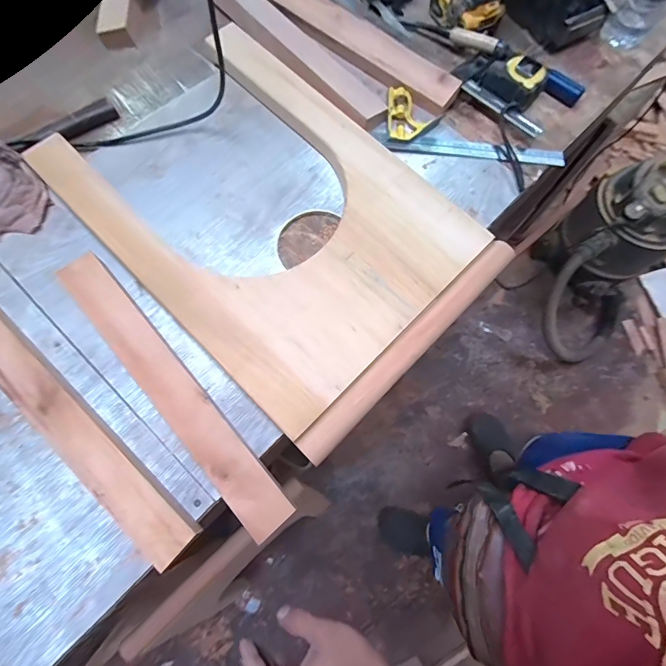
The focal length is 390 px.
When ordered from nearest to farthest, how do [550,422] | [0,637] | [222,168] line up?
[0,637] < [222,168] < [550,422]

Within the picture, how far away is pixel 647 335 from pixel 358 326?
1.445 metres

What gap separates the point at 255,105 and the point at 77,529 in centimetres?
61.8

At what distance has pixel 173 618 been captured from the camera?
2.497 ft

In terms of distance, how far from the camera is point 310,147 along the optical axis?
595 mm

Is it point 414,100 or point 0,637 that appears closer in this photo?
point 0,637

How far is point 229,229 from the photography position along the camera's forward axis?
21.70 inches

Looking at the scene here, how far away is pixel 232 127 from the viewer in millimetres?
597

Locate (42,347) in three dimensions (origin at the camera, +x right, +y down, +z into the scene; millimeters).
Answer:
(-358, 18, 485)

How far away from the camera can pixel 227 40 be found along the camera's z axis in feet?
1.988

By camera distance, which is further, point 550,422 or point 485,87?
point 550,422

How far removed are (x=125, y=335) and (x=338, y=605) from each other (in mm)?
1059

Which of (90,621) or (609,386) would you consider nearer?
(90,621)

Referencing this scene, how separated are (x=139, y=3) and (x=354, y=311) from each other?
69.0 centimetres

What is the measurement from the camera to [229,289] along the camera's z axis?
0.482 meters

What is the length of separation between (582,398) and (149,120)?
1.467 meters

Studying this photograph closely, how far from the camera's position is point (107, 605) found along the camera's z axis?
1.342 feet

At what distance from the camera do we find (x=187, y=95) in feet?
1.998

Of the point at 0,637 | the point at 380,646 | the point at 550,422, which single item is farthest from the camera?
the point at 550,422

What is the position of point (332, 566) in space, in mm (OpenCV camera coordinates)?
(-3, 684, 1154)

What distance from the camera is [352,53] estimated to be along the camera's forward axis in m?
0.639

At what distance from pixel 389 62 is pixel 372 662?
795 mm

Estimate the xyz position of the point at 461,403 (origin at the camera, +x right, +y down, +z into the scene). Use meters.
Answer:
(0.432, 0.236, 1.323)
